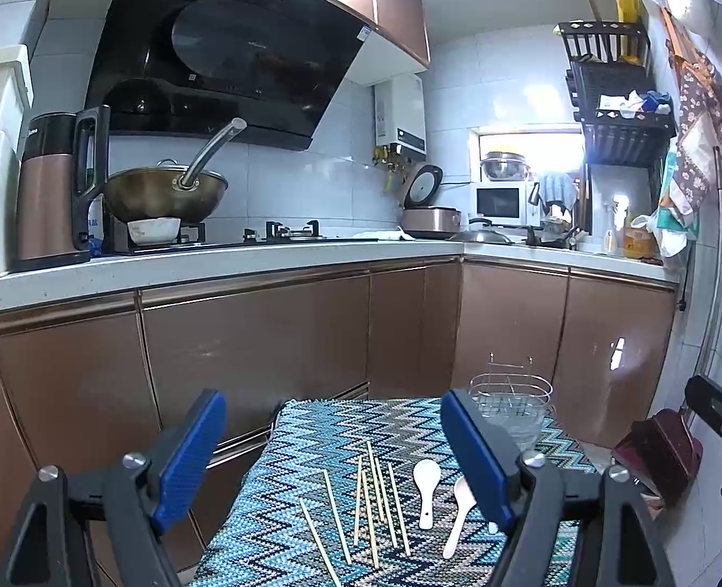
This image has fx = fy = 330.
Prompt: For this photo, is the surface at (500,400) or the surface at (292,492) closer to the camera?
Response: The surface at (292,492).

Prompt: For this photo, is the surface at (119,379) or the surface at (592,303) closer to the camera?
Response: The surface at (119,379).

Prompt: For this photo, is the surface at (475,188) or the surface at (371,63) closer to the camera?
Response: The surface at (371,63).

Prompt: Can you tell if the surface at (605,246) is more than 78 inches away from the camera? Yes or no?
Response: No.

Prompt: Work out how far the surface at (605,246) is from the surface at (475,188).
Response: 31.9 inches.

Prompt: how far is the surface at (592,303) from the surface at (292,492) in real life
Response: 44.2 inches.

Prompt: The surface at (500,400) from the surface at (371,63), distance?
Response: 58.5 inches.

